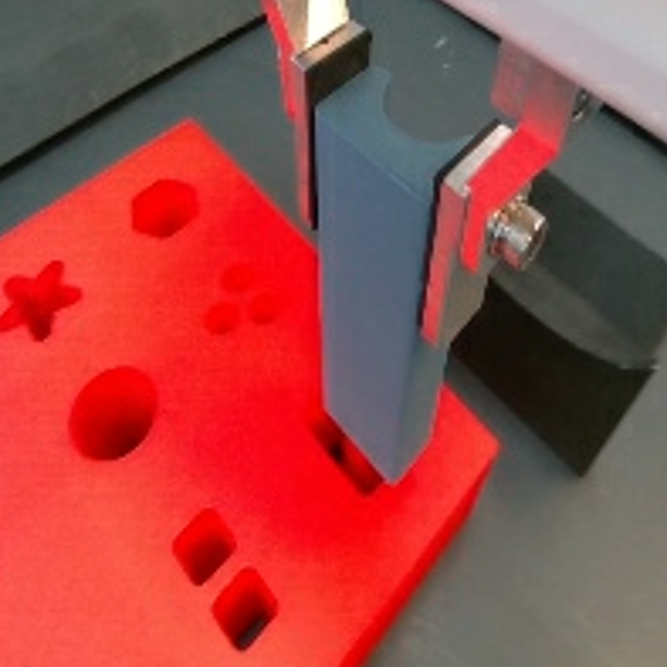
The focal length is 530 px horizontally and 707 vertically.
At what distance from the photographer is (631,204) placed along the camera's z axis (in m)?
0.367

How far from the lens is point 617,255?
307 mm

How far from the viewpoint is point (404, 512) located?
205 millimetres

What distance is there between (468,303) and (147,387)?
15.8cm

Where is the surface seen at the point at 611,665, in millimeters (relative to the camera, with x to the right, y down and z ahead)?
(122, 109, 223)

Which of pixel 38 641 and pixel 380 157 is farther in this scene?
pixel 38 641

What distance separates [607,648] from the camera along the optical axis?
226mm

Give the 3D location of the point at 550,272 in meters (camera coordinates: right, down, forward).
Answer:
(0.135, -0.028, 0.326)

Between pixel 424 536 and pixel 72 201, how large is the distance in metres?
0.219

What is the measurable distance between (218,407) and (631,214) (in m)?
0.302

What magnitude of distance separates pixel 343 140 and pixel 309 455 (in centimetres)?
11.7

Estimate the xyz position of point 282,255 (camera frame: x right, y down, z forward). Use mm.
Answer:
(-25, -29, 267)

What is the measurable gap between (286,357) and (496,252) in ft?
0.467

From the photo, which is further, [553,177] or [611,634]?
[553,177]

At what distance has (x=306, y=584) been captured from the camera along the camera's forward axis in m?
0.191

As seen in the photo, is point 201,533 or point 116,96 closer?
point 201,533

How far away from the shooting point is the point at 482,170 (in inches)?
4.20

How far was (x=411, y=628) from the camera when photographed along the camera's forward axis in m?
0.230

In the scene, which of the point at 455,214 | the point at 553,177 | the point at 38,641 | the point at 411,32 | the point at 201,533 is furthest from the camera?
the point at 411,32

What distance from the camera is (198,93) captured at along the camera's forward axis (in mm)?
408

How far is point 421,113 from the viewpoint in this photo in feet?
1.338

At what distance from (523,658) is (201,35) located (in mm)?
397

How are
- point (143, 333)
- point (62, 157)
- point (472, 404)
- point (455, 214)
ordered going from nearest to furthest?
point (455, 214) < point (143, 333) < point (472, 404) < point (62, 157)
